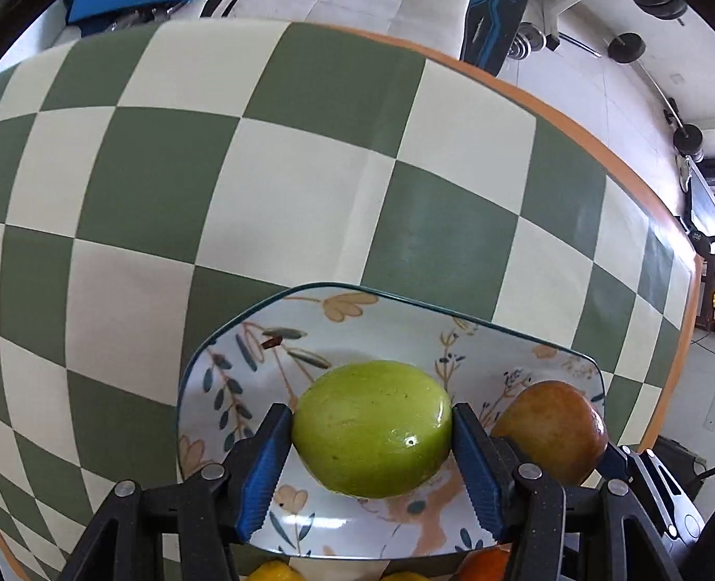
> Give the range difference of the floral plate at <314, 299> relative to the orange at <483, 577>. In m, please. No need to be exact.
Around -0.04 m, I think.
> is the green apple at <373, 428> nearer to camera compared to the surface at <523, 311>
Yes
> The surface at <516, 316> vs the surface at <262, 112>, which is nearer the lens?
That's the surface at <262, 112>.
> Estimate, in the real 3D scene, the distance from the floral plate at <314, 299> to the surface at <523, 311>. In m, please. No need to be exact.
roughly 0.13 m
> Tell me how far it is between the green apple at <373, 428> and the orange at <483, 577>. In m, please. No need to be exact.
Straight line: 0.23 m.
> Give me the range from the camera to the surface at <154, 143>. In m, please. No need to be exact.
Approximately 0.12 m.
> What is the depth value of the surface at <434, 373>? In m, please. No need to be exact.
0.16 m or so.
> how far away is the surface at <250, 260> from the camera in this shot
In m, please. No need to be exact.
Roughly 0.14 m from the viewpoint.
